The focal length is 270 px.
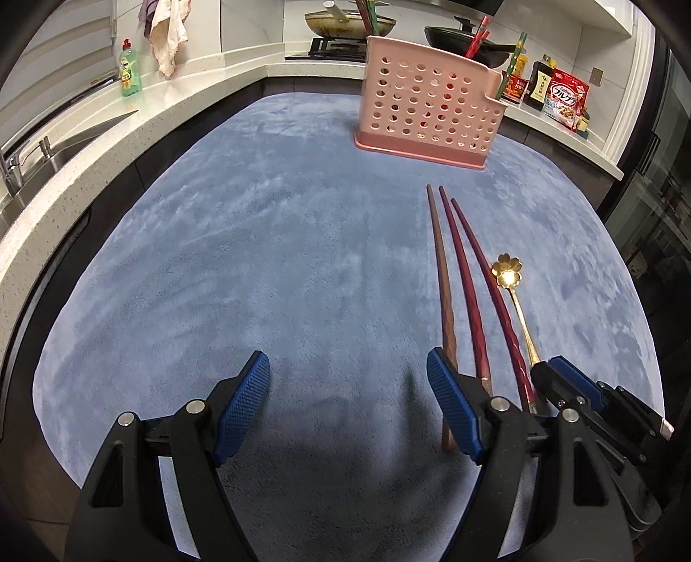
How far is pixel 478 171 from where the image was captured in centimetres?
30.8

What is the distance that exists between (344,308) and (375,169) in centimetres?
17.4

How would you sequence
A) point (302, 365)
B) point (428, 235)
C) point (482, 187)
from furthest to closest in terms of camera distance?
1. point (482, 187)
2. point (428, 235)
3. point (302, 365)

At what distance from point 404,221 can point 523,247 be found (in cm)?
12.9

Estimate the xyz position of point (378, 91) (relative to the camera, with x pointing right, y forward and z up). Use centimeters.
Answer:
(3.6, 24.1, 21.2)

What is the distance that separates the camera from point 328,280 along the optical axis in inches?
6.83

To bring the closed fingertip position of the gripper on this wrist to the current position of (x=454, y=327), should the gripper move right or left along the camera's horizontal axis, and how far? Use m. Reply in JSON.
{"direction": "right", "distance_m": 0.071}

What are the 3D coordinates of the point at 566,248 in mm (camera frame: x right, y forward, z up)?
(264, 236, 39)

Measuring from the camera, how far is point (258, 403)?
102 mm

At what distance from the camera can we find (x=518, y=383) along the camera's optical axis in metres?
0.139

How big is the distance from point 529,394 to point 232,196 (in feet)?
0.934

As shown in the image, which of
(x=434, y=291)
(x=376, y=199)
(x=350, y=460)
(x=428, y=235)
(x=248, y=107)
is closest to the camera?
(x=350, y=460)

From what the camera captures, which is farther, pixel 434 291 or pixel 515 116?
pixel 515 116

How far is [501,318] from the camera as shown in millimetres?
167

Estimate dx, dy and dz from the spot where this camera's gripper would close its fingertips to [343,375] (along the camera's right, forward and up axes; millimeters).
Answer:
(-1, 7, -16)

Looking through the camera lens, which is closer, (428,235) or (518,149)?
(428,235)

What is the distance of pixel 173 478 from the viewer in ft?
0.290

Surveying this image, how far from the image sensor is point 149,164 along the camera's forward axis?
0.283 m

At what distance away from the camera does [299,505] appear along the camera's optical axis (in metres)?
0.093

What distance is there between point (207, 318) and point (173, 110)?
35.7cm

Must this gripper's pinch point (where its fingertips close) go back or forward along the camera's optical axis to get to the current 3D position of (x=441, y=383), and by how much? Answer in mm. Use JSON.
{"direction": "back", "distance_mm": 32}

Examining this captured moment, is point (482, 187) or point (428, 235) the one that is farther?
point (482, 187)

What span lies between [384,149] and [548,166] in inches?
16.12

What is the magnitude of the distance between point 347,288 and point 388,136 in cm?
21.6

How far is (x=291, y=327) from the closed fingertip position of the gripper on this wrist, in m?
0.039

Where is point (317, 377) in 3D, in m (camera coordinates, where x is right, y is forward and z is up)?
(-0.016, 0.136, -0.052)

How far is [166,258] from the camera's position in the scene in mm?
172
